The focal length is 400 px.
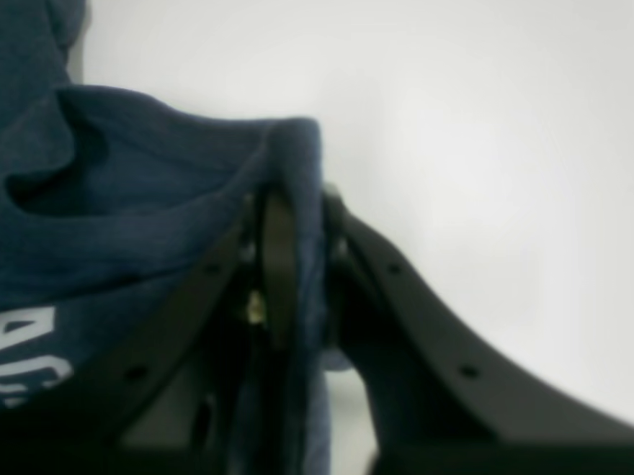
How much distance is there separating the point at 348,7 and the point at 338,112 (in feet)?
0.300

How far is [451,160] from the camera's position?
0.245 meters

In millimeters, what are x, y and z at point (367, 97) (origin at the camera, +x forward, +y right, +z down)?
(262, 34, -93)

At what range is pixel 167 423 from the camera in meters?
0.058

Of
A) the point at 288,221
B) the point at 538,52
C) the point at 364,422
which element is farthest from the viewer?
the point at 538,52

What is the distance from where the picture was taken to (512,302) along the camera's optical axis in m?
0.214

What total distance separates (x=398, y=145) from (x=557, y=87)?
0.367 ft

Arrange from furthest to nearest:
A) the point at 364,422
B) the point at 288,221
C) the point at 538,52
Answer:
the point at 538,52 → the point at 364,422 → the point at 288,221

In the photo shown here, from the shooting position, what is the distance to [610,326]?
0.682 feet

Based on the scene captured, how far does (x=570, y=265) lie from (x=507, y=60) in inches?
5.62

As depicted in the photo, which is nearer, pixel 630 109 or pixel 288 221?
pixel 288 221

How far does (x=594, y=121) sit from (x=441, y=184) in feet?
0.348

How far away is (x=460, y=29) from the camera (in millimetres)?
276

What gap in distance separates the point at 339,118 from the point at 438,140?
0.064m

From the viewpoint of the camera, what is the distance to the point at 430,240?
0.229 metres

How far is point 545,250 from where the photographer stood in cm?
22.3

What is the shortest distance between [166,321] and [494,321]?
0.188m

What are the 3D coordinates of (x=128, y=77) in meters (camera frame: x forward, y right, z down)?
(0.274, -0.134, -0.114)

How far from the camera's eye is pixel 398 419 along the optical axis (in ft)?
0.247

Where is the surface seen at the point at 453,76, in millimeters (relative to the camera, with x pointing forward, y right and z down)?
(264, 91, -108)

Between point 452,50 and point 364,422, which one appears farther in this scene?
point 452,50

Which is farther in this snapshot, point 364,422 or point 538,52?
point 538,52

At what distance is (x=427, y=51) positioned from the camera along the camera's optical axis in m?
0.272
